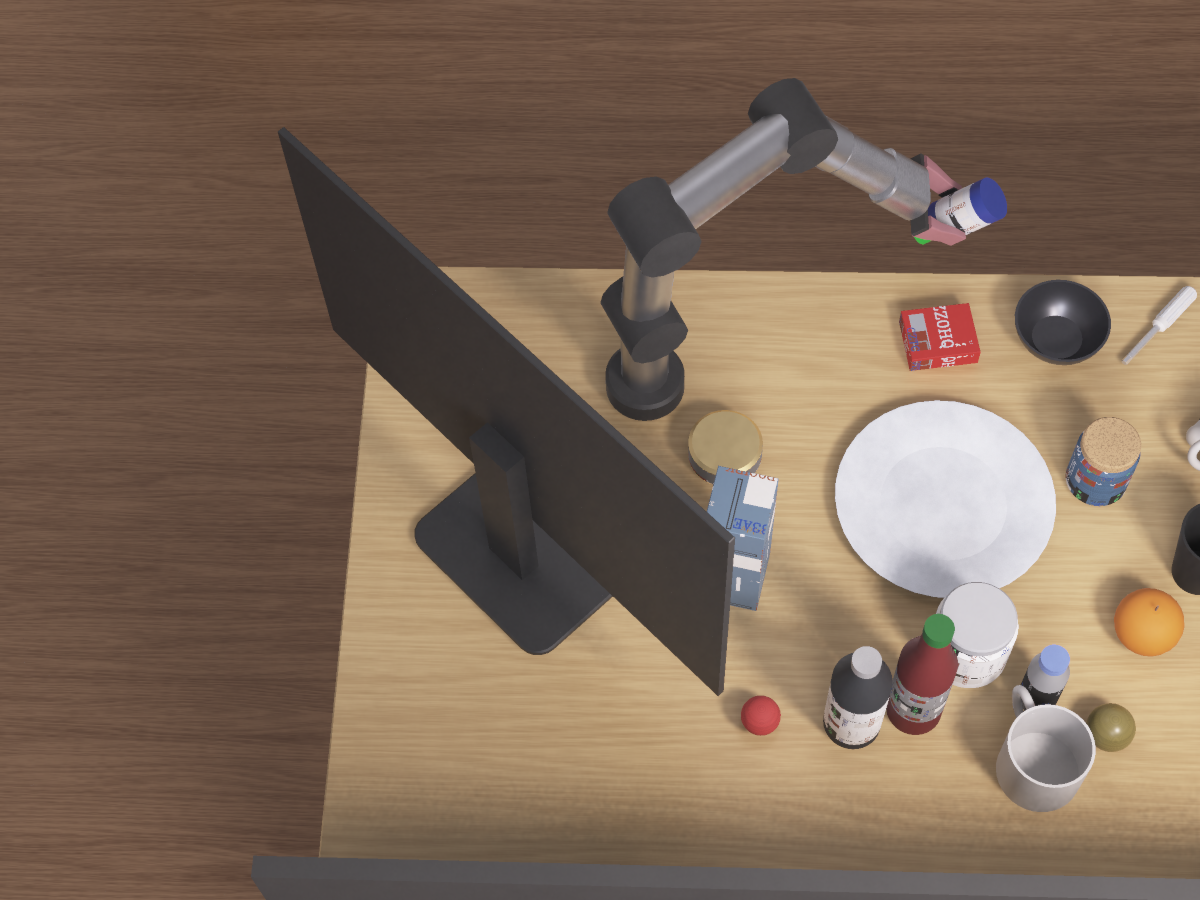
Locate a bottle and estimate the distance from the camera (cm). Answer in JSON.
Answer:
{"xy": [1047, 675], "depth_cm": 212.4}

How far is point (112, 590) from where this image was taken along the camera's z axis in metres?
3.045

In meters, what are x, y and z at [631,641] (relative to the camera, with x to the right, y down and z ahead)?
(0.035, 0.212, 2.260)

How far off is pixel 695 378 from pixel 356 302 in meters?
0.453

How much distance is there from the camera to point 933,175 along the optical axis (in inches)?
93.94

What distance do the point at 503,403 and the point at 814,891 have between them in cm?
54.9

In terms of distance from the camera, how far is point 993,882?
6.046 feet

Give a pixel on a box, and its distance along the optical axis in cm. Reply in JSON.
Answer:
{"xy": [939, 337], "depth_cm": 239.5}

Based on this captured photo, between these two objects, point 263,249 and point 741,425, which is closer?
point 741,425

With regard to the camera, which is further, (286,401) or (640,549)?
(286,401)

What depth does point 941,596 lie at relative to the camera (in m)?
2.254

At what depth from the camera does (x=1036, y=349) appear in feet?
7.898

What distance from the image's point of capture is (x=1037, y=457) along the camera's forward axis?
232.9 centimetres

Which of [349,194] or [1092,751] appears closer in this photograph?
[349,194]

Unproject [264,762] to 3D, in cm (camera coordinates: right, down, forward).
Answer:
(-47.8, 44.6, 291.7)

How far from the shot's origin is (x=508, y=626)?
2261 mm

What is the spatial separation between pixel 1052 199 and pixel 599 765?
1533 mm

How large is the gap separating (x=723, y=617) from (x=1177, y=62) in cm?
192.8

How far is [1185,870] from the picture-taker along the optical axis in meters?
2.127
